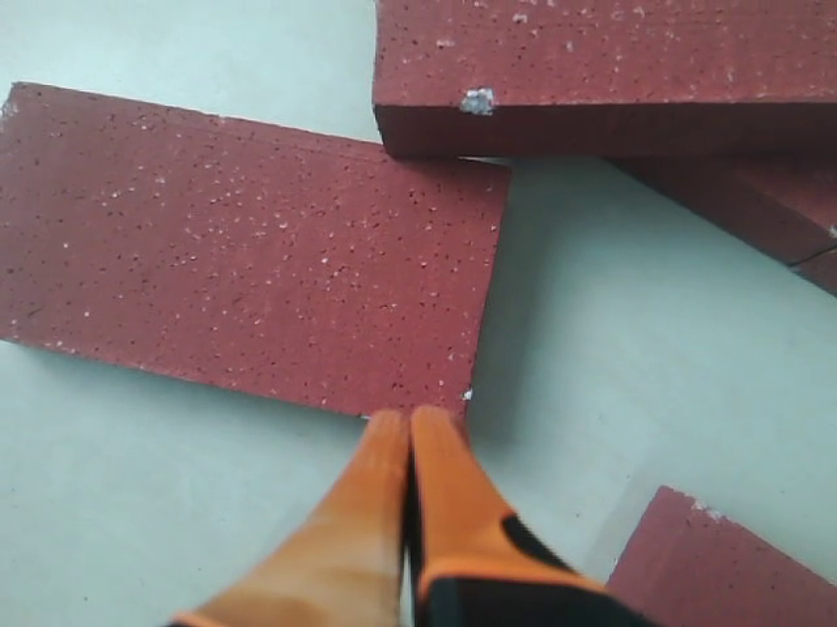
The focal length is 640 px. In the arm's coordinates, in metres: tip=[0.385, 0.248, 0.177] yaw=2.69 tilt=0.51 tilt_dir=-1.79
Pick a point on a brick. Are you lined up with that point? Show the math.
Brick: pixel (263, 260)
Spot straight below the gripper: (458, 408)
Gap right in the image ≈ -0.082 m
Gap up in the image ≈ 0.064 m
Image right, in the arm's axes = (cos(yaw), sin(yaw)) = (cos(2.69), sin(2.69)) = (-0.900, 0.436)
Image up, in the arm's axes = (-sin(yaw), cos(yaw)) = (-0.436, -0.900)
Move = gap right · image right + gap up · image up = -0.082 · (-0.900, 0.436) + 0.064 · (-0.436, -0.900) = (0.046, -0.093) m
New position = tip + move = (0.385, 0.248) + (0.046, -0.093) = (0.431, 0.155) m
Length of the move = √(0.046² + (-0.093)²) = 0.104 m
Lined up (within 0.02 m)? 0.104 ≥ 0.02, so no
